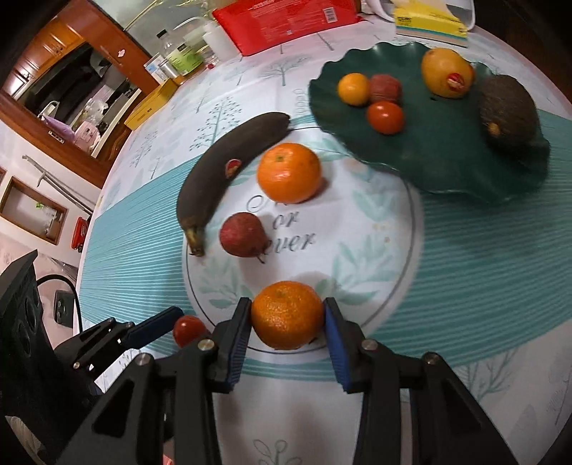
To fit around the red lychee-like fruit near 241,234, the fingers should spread 3 centimeters.
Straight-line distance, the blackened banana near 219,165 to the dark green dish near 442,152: 19 centimeters.
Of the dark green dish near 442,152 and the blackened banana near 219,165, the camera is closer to the dark green dish.
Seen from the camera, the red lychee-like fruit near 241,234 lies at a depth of 14 centimeters.
